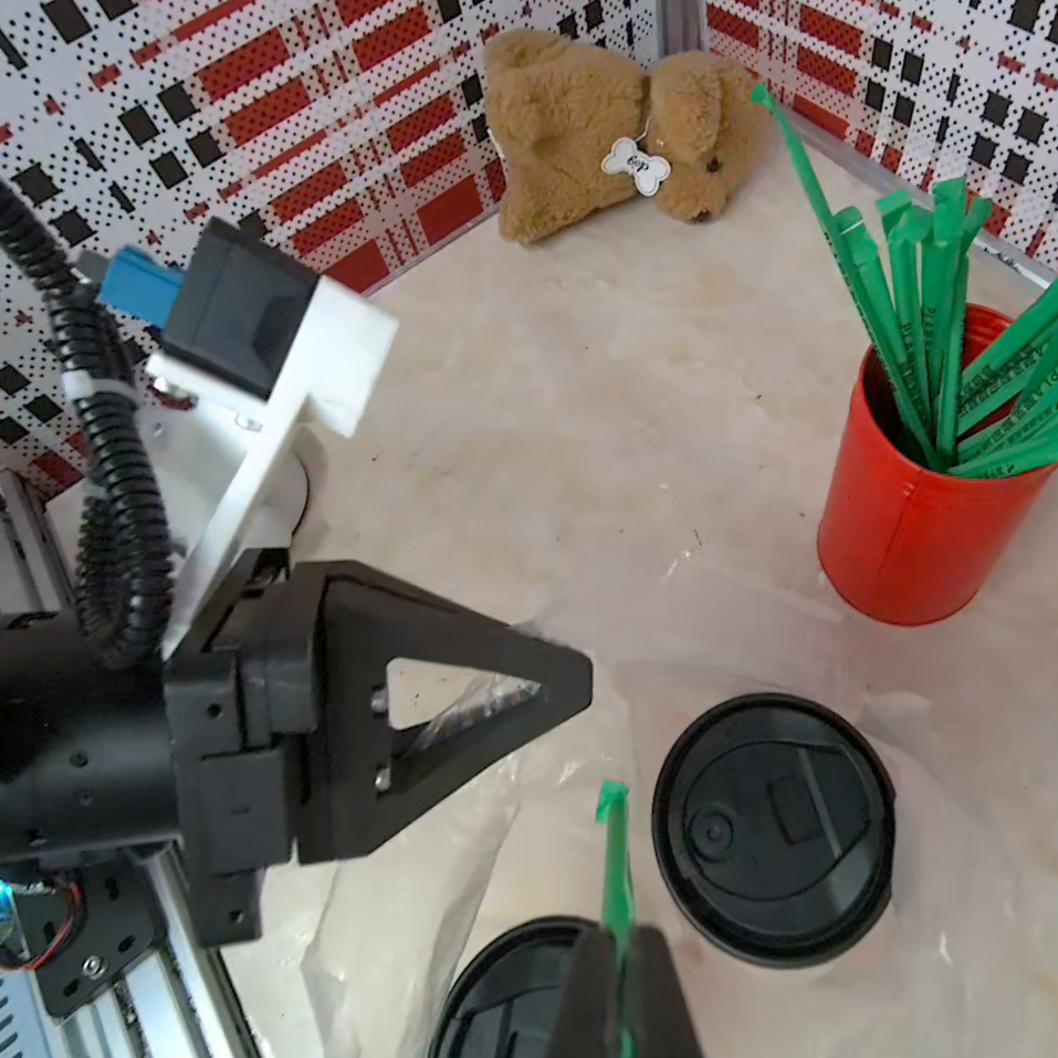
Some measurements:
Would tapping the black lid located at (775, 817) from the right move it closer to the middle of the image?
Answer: Yes
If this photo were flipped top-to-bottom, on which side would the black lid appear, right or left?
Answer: Right
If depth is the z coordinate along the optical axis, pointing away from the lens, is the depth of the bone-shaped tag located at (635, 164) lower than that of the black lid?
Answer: No
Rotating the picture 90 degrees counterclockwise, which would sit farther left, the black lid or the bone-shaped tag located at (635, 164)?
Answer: The bone-shaped tag
